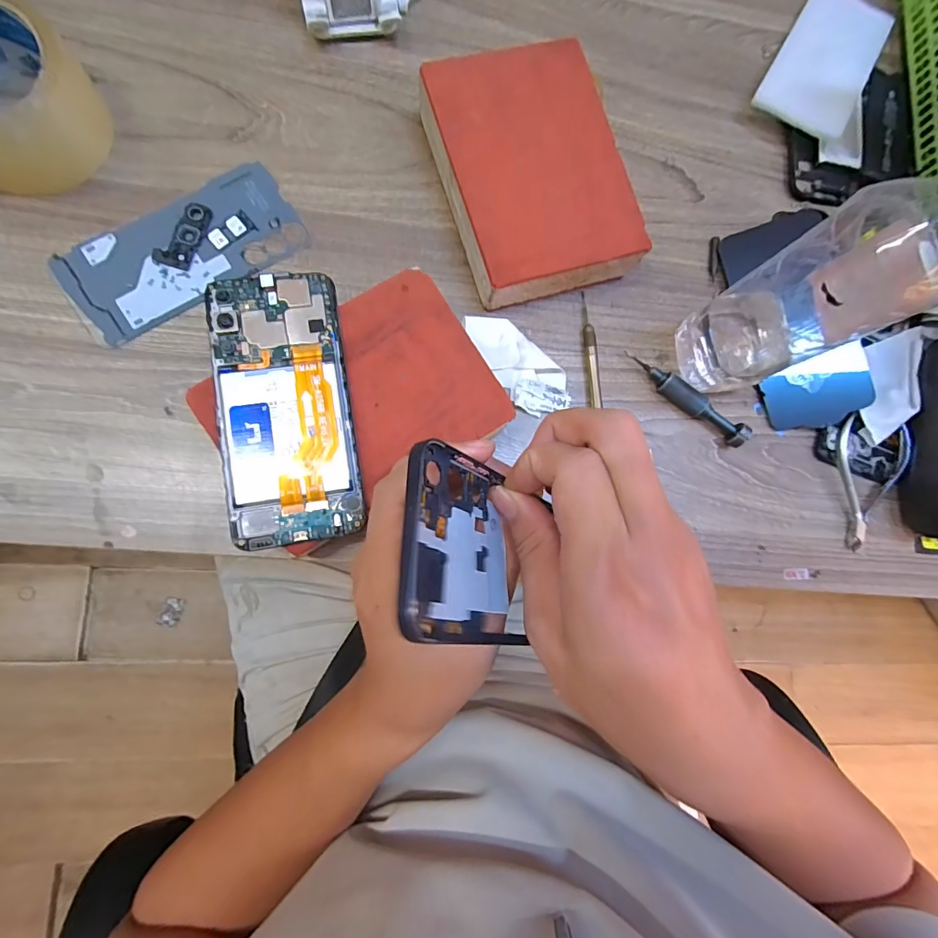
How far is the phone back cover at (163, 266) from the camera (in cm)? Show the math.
Edge pixels: (75, 310), (289, 203)
Physical size across the view: about 16.0 cm
Size in pixels = sqrt((289 - 75)^2 + (310 - 203)^2) = 239 px
Focal length: about 460 px
Depth = focal length * physical size / size in pixels = 460 * 16.0 / 239 = 30.8 cm
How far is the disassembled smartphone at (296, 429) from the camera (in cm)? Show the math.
Edge pixels: (264, 273), (301, 543)
Physical size across the view: about 15.6 cm
Size in pixels = sqrt((301 - 264)^2 + (543 - 273)^2) = 273 px
Depth = focal length * physical size / size in pixels = 460 * 15.6 / 273 = 26.3 cm
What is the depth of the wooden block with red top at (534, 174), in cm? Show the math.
Edge pixels: (492, 50), (570, 291)
Physical size across the view: about 17.7 cm
Size in pixels = sqrt((570 - 492)^2 + (291 - 50)^2) = 253 px
Depth = focal length * physical size / size in pixels = 460 * 17.7 / 253 = 32.2 cm
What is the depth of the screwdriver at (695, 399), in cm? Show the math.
Edge pixels: (629, 356), (744, 443)
Physical size across the view: about 10.4 cm
Size in pixels = sqrt((744 - 629)^2 + (443 - 356)^2) = 144 px
Depth = focal length * physical size / size in pixels = 460 * 10.4 / 144 = 33.2 cm
